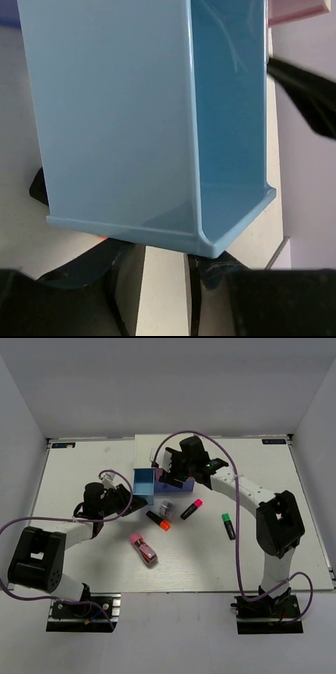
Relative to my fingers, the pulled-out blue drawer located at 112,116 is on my left.
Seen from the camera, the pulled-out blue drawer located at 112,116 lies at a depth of 9.7 cm.
